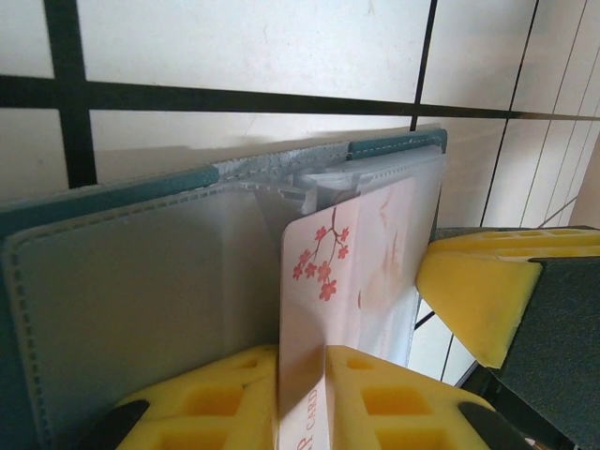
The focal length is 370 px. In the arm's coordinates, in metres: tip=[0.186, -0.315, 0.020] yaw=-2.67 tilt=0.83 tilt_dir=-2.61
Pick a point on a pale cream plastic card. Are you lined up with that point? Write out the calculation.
Pale cream plastic card: at (347, 272)
Where the gripper would land if lowered vertically: (303, 362)
Offset right in the picture ~ 0.012 m
Offset up in the picture ~ 0.023 m
Picture right, in the arm's axes = (cos(yaw), sin(yaw)) = (cos(-2.67), sin(-2.67)) = (-0.891, -0.454)
Picture up, in the arm's axes = (-sin(yaw), cos(yaw)) = (0.454, -0.891)
Move = offset right * picture right + offset up * picture up = 0.012 * (-0.891, -0.454) + 0.023 * (0.454, -0.891) = (0.000, -0.026) m
Goal = tip + move = (0.186, -0.315) + (0.000, -0.026) = (0.186, -0.341) m
Distance to move = sqrt(0.000**2 + (-0.026)**2) = 0.026 m
Lined up (within 0.02 m)? 0.026 >= 0.02, so no
